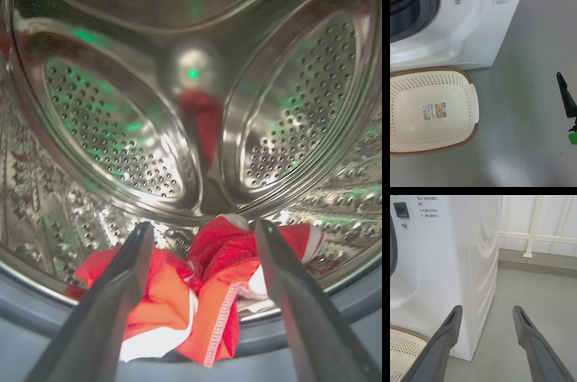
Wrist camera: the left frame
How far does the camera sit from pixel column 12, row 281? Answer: About 21.7 cm.
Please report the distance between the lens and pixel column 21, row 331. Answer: About 19.4 cm.
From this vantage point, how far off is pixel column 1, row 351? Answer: About 17.7 cm.
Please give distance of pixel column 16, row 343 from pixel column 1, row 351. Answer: About 1.0 cm.
